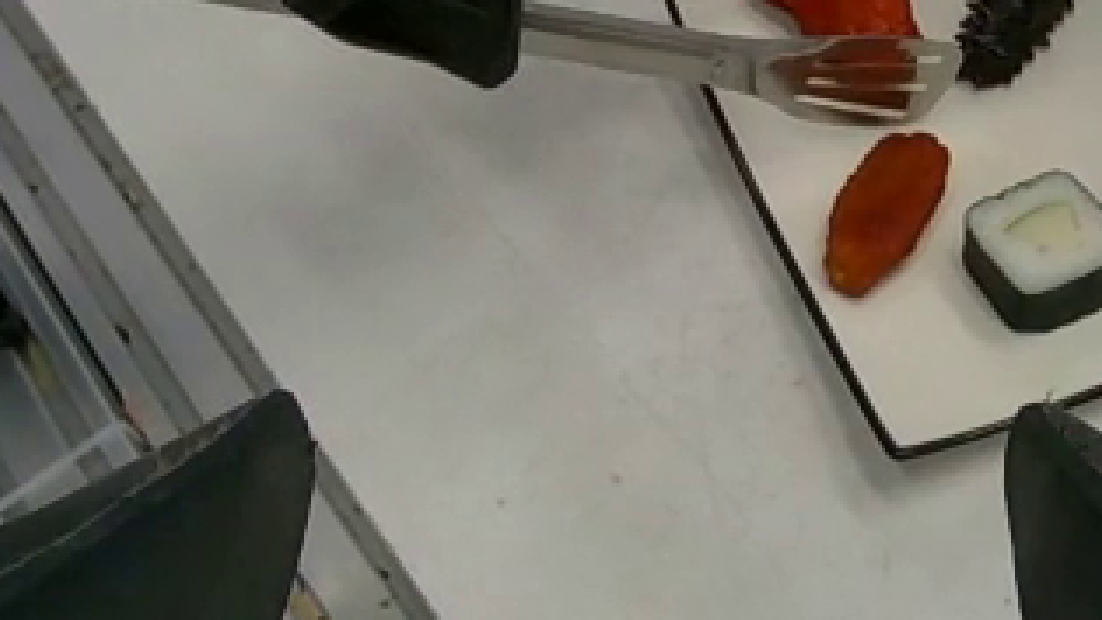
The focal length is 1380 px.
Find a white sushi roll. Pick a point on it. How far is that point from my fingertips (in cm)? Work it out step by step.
Where the fingertips would meet: pixel (653, 433), depth ≈ 14.9 cm
White sushi roll: pixel (1047, 250), depth ≈ 41.9 cm
Ahead = object depth − fingertip depth = 41.9 − 14.9 = 27.0 cm
Right of the fingertips ≈ 10.9 cm
Down from the fingertips ≈ -2.6 cm
Straight-line distance = √(ahead² + right² + down²) = √(27.0² + 10.9² + (-2.6)²) = 29.2 cm
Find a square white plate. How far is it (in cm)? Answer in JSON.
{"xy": [939, 373], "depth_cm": 42.4}
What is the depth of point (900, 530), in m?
0.414
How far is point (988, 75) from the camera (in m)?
0.483
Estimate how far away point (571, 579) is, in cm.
42.2
